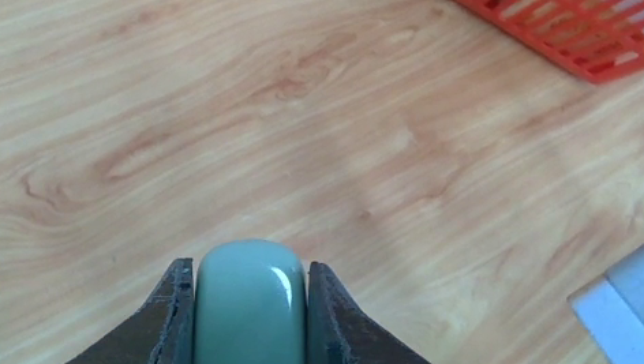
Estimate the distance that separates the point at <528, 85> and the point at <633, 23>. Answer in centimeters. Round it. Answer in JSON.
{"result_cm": 8}
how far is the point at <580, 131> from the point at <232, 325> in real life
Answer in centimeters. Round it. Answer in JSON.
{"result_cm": 44}
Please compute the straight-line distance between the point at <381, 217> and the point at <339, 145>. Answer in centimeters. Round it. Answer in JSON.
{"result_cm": 6}
